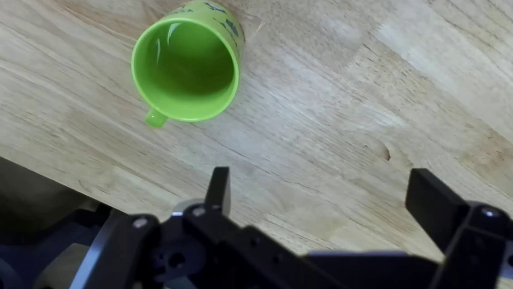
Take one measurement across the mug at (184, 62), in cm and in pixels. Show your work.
Real span ≈ 8.7 cm
Endpoints: (131, 70), (240, 54)
Span in the image = √((240 - 131)² + (70 - 54)²) = 110 px
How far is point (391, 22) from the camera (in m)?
0.331
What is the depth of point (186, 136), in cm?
40.4
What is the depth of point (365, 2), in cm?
32.2
